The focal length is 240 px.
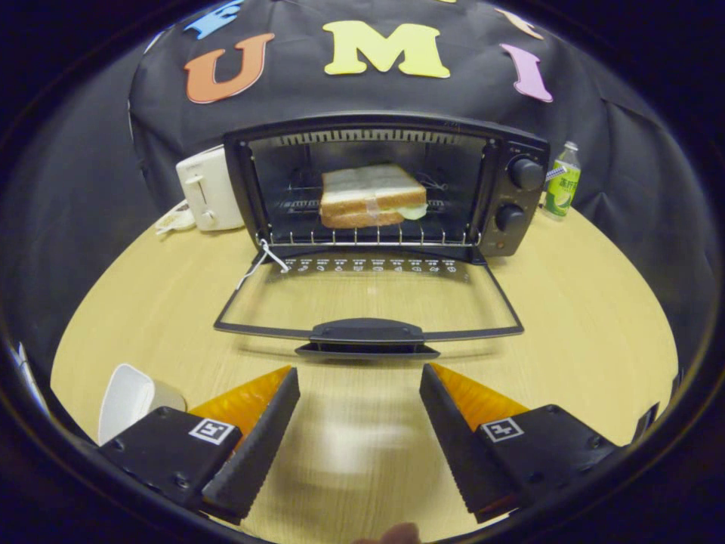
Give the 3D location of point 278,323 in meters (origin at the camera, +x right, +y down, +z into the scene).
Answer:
(-0.081, 0.056, 0.221)

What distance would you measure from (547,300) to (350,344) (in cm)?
24.4

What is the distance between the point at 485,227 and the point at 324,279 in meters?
0.195

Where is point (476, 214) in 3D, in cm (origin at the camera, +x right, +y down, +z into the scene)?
(12.4, -7.2, 23.6)

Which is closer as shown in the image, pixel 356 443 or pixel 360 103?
pixel 356 443

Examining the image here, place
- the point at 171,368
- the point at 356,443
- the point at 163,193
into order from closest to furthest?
1. the point at 356,443
2. the point at 171,368
3. the point at 163,193

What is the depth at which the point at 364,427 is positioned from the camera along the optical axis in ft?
0.454

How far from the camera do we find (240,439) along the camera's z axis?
0.206 ft

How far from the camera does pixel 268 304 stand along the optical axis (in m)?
0.242

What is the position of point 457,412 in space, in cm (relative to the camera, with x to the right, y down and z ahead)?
(4.3, 7.3, 8.6)

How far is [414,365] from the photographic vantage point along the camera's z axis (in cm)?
18.8

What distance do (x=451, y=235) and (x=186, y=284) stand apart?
35.4 centimetres

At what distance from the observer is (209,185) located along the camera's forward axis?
11.75 inches

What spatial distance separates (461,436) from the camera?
0.232 feet

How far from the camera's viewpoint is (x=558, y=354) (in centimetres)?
17.1

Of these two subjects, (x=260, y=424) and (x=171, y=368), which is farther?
(x=171, y=368)

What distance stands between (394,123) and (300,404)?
0.274 m

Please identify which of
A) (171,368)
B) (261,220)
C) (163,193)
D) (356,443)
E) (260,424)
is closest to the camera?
(260,424)

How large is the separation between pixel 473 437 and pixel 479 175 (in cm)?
24.8

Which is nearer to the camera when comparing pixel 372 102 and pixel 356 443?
pixel 356 443

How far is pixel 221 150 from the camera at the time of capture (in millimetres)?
274

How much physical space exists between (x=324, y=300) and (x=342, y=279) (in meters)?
0.039

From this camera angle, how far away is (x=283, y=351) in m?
0.196
